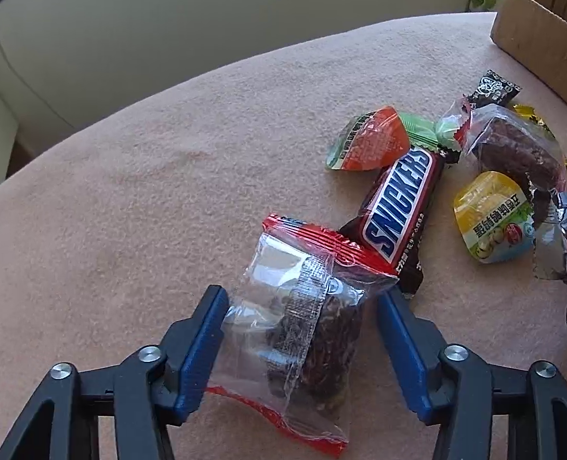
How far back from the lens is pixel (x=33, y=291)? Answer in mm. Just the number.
137
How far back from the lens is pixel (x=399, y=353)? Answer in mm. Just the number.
84
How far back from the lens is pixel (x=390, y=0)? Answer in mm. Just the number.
581
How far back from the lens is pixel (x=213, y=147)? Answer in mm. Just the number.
168
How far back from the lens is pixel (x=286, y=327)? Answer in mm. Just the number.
93
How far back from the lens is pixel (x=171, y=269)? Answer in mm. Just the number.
137
